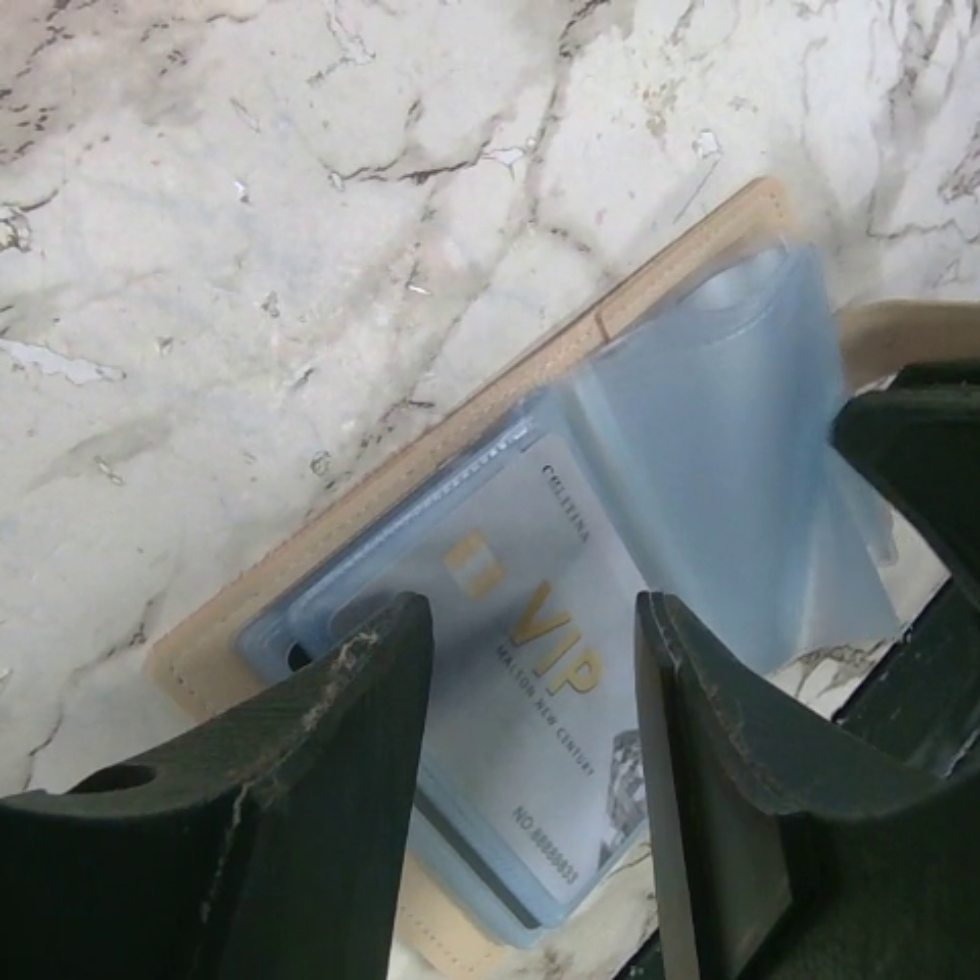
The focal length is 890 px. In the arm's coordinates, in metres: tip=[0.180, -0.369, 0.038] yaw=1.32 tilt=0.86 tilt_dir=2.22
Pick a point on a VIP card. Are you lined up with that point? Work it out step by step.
VIP card: at (537, 787)
Going straight down, the gripper lands at: (486, 587)
Gap right in the image ~ 0.010 m
Gap up in the image ~ -0.044 m
Image right, in the arm's axes = (cos(yaw), sin(yaw)) = (cos(1.32), sin(1.32)) = (0.248, 0.969)
Image up, in the arm's axes = (-sin(yaw), cos(yaw)) = (-0.969, 0.248)
Move = gap right * image right + gap up * image up = 0.010 * (0.248, 0.969) + (-0.044) * (-0.969, 0.248) = (0.045, -0.001) m
Target = tip + move = (0.180, -0.369) + (0.045, -0.001) = (0.225, -0.370) m
Length of the move = sqrt(0.045**2 + (-0.001)**2) = 0.045 m
Lined up (within 0.02 m)? 0.045 >= 0.02, so no
